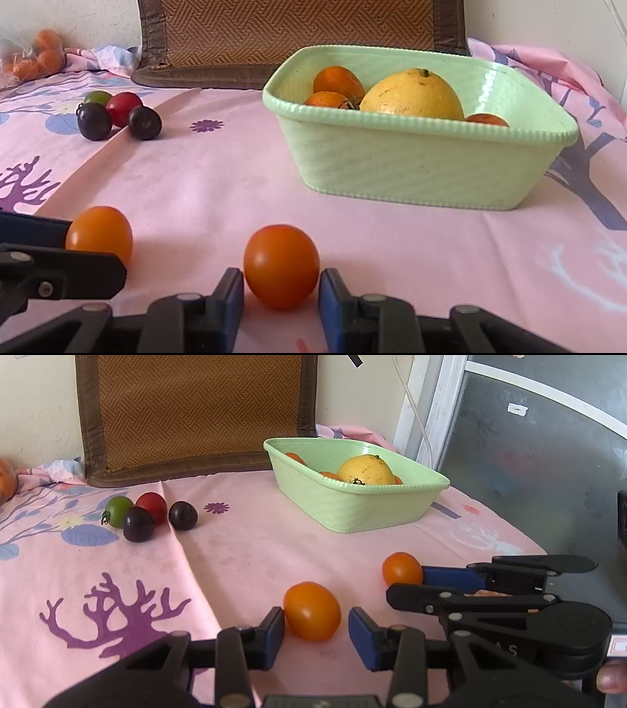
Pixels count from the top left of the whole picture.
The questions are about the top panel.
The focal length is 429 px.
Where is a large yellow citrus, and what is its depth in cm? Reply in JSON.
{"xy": [411, 96], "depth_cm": 21.6}
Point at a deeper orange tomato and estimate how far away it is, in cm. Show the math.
Position in the image: (282, 266)
Edge pixels: (281, 224), (281, 310)
Size in pixels = 310 - 224 = 86 px
Physical size ≈ 3.1 cm
Distance = focal length * physical size / size in pixels = 429 * 3.1 / 86 = 15.5 cm
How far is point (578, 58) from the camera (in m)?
0.418
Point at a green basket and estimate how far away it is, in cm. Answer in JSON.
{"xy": [421, 161], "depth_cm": 19.9}
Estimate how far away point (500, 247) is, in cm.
18.6
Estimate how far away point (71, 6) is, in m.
0.525
